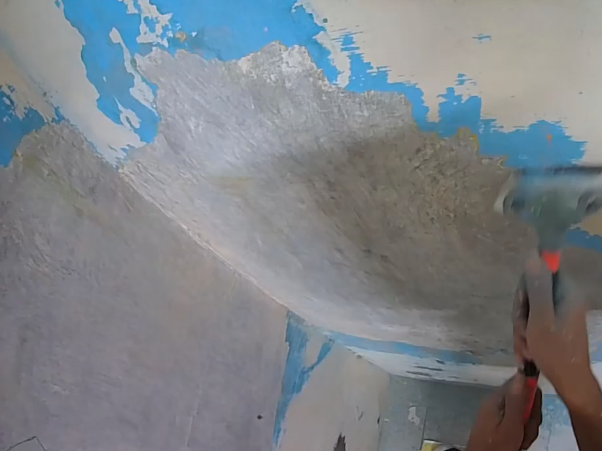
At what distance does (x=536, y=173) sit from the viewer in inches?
10.69

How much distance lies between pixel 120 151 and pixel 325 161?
304 mm

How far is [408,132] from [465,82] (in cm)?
7.2

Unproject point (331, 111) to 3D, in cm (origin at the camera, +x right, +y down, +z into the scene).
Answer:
(2.1, -8.7, 30.2)

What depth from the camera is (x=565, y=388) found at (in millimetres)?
268

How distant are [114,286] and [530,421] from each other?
58.2 cm

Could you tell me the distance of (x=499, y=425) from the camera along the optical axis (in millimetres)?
334

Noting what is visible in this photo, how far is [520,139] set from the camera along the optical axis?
253mm

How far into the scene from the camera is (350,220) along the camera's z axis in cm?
46.1

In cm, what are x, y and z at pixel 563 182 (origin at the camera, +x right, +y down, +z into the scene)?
(19.7, -3.4, 25.7)

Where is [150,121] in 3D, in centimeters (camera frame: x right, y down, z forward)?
(-17.1, -10.9, 40.9)

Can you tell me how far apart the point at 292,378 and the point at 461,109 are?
95.9 cm

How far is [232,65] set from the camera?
29.0 cm

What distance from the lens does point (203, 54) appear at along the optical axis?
0.943ft

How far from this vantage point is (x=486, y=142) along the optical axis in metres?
0.271

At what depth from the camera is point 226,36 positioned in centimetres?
26.4
